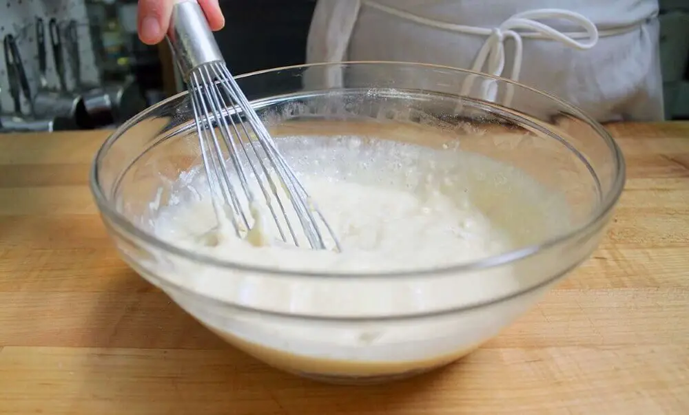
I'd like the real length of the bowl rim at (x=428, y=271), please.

0.258 m

